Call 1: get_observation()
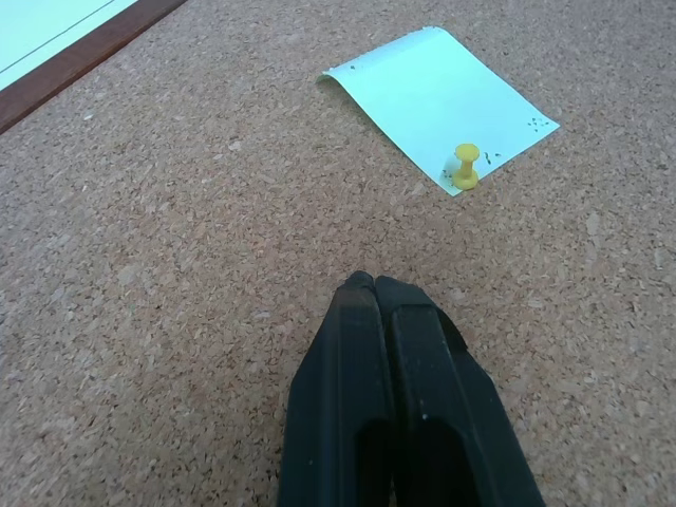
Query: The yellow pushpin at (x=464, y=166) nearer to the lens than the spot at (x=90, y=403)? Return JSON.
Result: {"answer": false}
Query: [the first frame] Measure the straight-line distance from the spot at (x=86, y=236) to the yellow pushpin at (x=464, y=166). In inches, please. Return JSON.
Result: {"answer_in": 4.4}
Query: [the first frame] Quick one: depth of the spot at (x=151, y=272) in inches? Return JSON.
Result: {"answer_in": 4.4}
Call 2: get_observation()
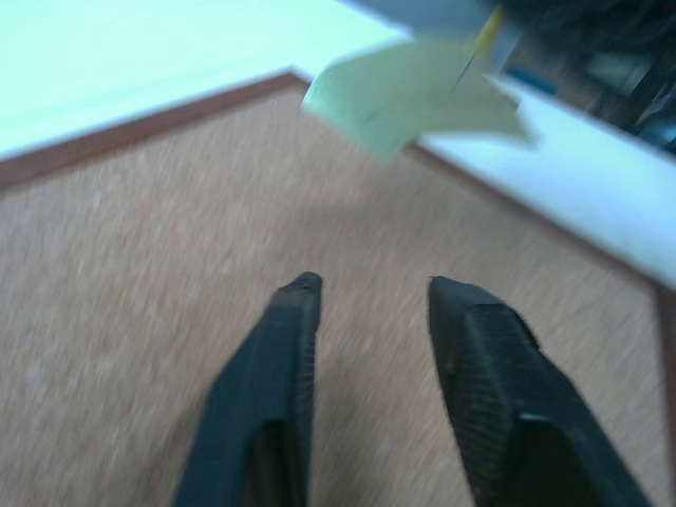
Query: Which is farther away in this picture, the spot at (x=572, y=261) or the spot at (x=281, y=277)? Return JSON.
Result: {"answer": "spot at (x=572, y=261)"}
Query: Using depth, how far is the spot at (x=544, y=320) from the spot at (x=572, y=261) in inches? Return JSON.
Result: {"answer_in": 2.5}
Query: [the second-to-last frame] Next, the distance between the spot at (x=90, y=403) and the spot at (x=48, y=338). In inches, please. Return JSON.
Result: {"answer_in": 0.9}
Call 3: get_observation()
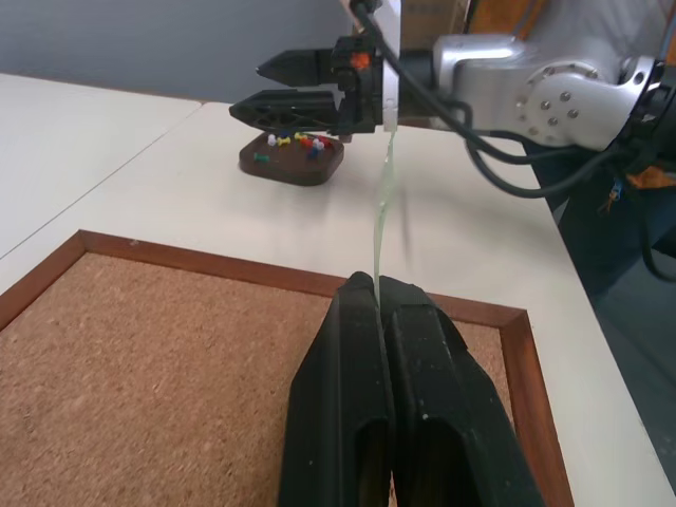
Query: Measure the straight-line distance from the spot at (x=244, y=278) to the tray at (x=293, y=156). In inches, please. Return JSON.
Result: {"answer_in": 7.2}
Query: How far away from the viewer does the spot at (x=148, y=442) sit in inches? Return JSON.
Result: {"answer_in": 6.7}
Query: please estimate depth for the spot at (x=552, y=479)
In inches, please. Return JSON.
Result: {"answer_in": 6.6}
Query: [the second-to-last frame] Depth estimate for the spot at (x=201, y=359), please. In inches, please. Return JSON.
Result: {"answer_in": 5.1}
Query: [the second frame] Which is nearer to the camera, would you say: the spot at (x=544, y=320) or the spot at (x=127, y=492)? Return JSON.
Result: {"answer": "spot at (x=127, y=492)"}
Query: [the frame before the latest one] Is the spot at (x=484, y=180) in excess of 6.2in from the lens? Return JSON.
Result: {"answer": true}
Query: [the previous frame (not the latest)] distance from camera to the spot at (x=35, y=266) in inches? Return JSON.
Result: {"answer_in": 5.3}
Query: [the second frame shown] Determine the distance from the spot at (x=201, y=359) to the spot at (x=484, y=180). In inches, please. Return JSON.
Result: {"answer_in": 8.5}
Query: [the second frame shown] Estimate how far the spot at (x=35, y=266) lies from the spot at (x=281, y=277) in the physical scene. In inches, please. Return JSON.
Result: {"answer_in": 3.3}
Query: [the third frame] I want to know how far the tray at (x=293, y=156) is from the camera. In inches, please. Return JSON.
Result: {"answer_in": 15.7}
